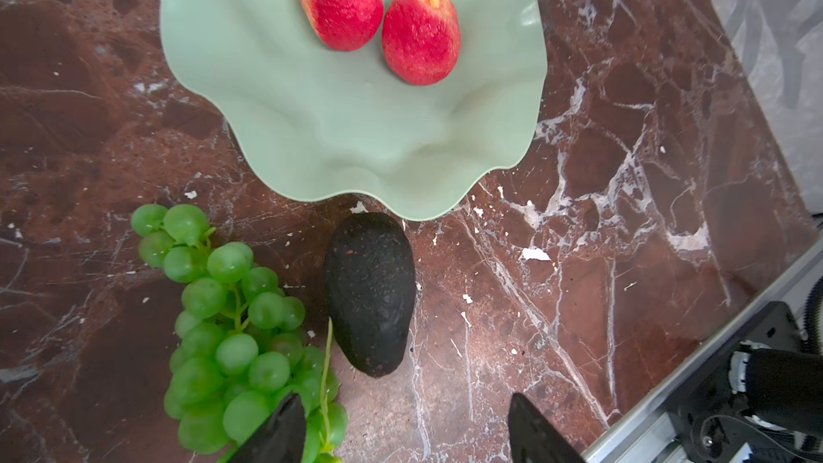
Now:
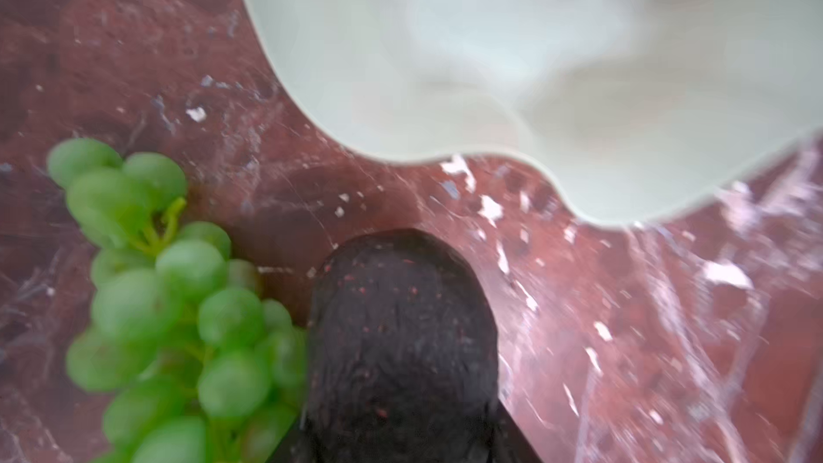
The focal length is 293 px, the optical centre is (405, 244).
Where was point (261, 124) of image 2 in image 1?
[233, 197]
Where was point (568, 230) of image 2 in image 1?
[434, 239]
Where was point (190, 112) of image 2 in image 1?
[187, 194]
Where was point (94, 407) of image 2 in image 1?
[108, 405]
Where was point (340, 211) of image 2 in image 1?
[288, 243]
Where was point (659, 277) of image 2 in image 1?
[495, 261]
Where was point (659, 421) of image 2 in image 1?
[518, 356]
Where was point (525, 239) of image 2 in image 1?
hidden
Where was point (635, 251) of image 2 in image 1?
[478, 247]
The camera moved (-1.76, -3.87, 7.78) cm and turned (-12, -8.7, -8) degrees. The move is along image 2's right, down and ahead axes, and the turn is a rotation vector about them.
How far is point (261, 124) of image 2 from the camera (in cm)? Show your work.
In image 1: (233, 197)
Lens distortion: small
With the camera's turn undone = (233, 197) rotated by (12, 8.7, 8) degrees = (292, 116)
Shift in x = 292 - 261 = 31 px
Pixels from centre = 292 - 405 = -113 px
Depth = (focal length · move right - pixels from centre · move ahead) / shift = (293 · (-1.76) - (-113) · 7.78) / 31 = (-515.68 - (-879.14)) / 31 = 363.46 / 31 = 11.7 cm
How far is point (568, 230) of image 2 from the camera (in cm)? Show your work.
In image 1: (434, 239)
Lens distortion: small
With the camera's turn undone = (434, 239) rotated by (12, 8.7, 8) degrees = (486, 183)
Shift in x = 486 - 568 = -82 px
Pixels from centre = 486 - 405 = 81 px
Depth = (focal length · move right - pixels from centre · move ahead) / shift = (293 · (-1.76) - 81 · 7.78) / (-82) = (-515.68 - 630.18) / (-82) = -1145.86 / (-82) = 14.0 cm
